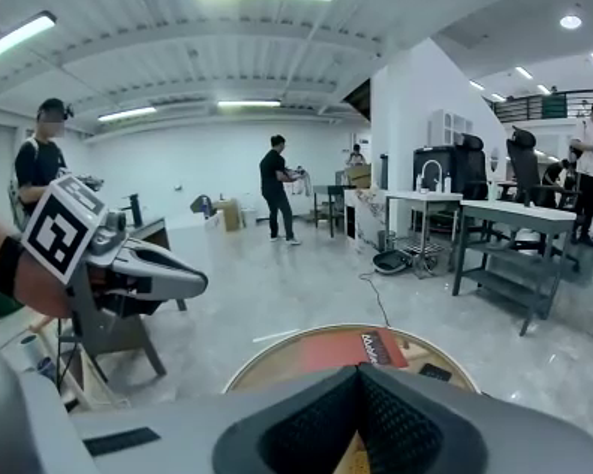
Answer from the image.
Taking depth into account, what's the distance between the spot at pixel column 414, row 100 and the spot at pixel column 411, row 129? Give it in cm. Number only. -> 41.5
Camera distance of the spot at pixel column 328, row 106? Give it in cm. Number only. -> 466.8
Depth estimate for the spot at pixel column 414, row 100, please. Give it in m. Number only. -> 2.392
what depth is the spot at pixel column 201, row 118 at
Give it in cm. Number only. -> 461.4
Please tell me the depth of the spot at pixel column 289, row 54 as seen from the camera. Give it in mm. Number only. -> 2969
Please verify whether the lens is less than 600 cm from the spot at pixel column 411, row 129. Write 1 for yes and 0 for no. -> 1
